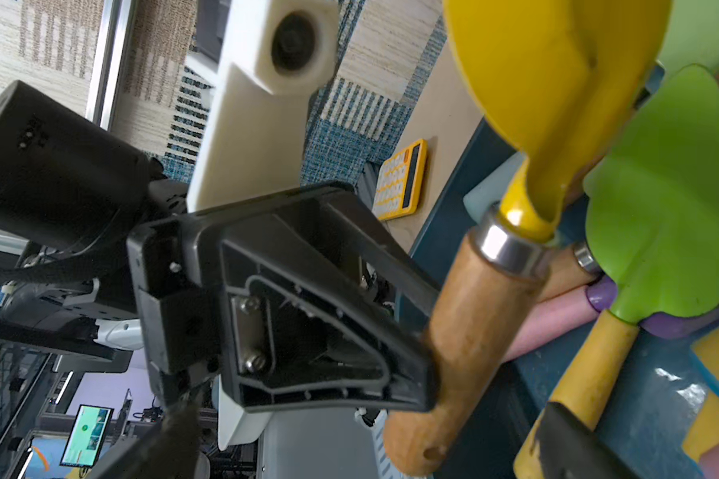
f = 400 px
in-plane offset from the gripper's centerline to the yellow shovel: 3.2 centimetres right / 8.5 centimetres up
lateral correction for the wooden handle located at (484, 305): right
the wooden handle located at (484, 305) ahead of fingertips along the gripper's axis: 1.7 centimetres
the yellow shovel along-axis distance ahead of gripper: 1.2 centimetres
